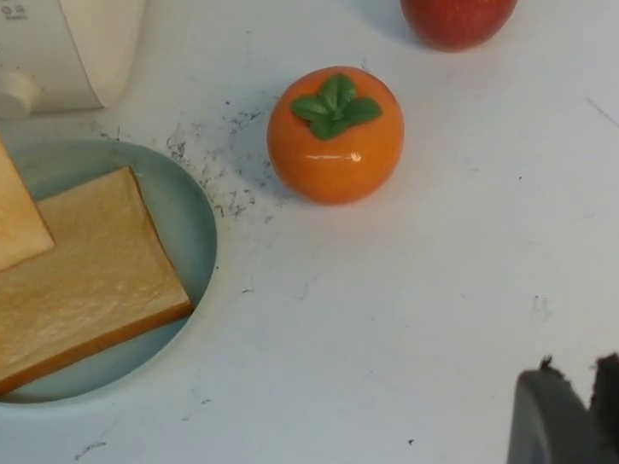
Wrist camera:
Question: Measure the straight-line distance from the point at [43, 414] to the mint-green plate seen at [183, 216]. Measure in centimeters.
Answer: 14.4 cm

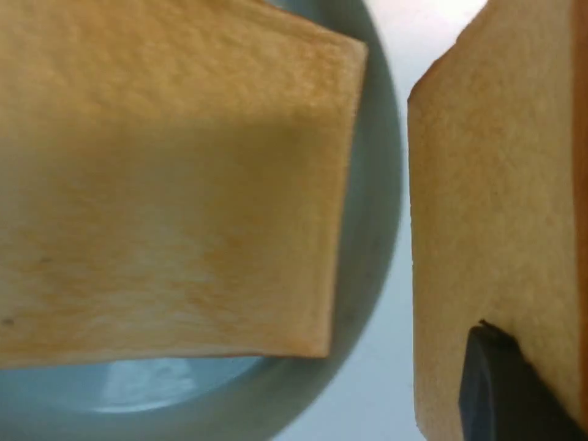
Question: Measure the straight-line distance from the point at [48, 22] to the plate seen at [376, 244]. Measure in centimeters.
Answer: 14.1 cm

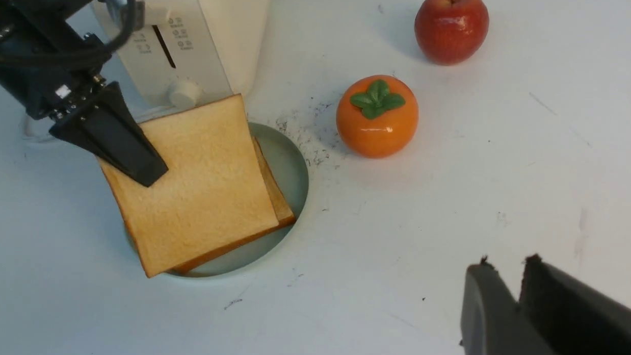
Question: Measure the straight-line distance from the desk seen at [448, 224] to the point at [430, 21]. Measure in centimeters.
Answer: 22.7 cm

